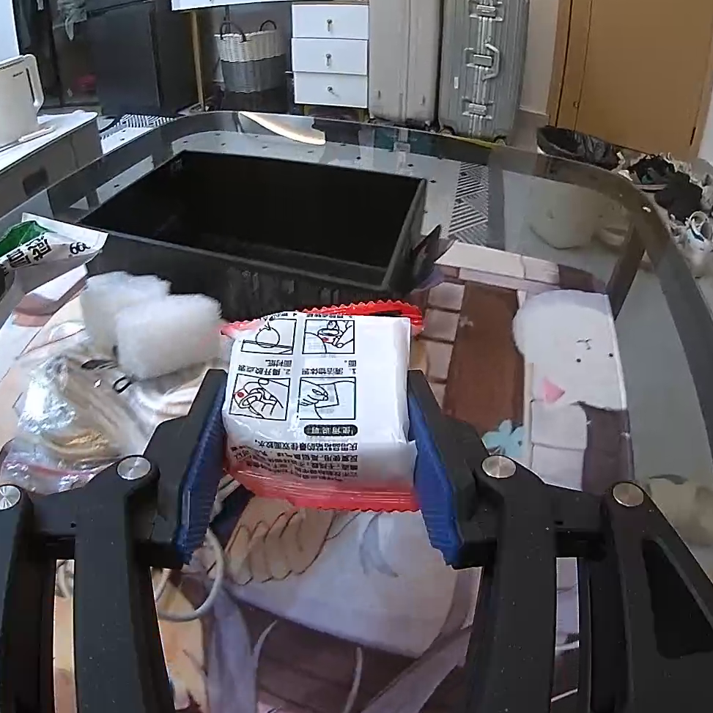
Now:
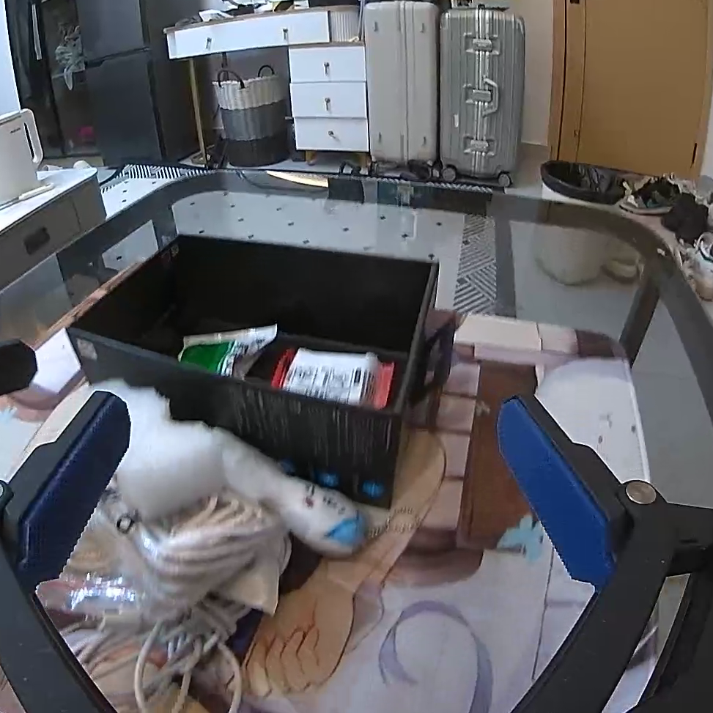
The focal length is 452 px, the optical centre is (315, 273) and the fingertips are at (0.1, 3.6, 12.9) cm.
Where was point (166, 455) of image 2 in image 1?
[166, 313]
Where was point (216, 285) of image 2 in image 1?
[216, 200]
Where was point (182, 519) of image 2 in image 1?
[177, 382]
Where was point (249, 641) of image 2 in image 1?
[233, 524]
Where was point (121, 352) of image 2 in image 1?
[129, 240]
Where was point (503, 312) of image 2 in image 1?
[489, 245]
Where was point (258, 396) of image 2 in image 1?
[254, 277]
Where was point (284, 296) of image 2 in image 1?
[281, 210]
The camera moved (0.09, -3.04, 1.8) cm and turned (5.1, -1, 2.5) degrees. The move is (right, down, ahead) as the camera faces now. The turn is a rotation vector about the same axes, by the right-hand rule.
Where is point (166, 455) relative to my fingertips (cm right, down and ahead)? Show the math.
In image 1: (166, 313)
Lens distortion: too large to triangulate
Depth ≈ 14.1 cm
Right of the camera ≈ -5.1 cm
Down from the camera ≈ 6.3 cm
Offset = (right, down, depth) − fingertips = (-5.1, 6.3, 14.1) − (0.1, 3.6, 12.9) = (-5.2, 2.7, 1.2) cm
Between the fingers? no
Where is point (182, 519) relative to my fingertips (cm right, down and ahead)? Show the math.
In image 1: (177, 382)
Lens distortion: too large to triangulate
Depth ≈ 13.4 cm
Right of the camera ≈ -4.6 cm
Down from the camera ≈ 8.5 cm
Offset = (right, down, depth) − fingertips = (-4.6, 8.5, 13.4) − (0.1, 3.6, 12.9) = (-4.7, 4.9, 0.5) cm
Between the fingers? no
